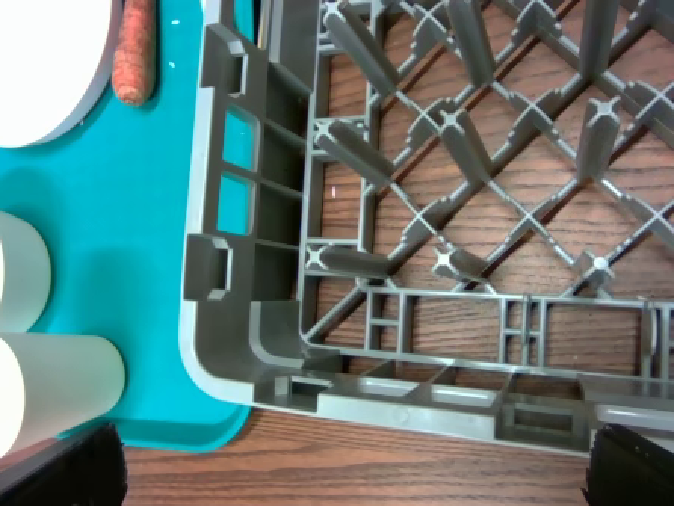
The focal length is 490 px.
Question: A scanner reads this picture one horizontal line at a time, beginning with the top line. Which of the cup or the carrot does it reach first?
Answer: the carrot

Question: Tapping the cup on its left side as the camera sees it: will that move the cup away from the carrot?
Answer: no

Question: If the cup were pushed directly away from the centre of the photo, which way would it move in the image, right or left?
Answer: left

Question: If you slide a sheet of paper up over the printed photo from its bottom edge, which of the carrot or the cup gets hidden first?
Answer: the cup

